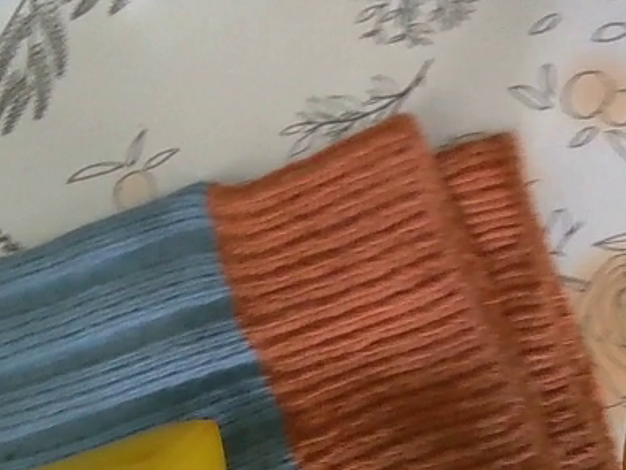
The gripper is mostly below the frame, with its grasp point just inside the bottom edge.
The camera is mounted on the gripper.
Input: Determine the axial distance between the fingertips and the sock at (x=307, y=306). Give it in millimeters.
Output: approx. 18 mm
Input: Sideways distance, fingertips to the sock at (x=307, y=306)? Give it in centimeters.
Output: 1.8 cm to the left
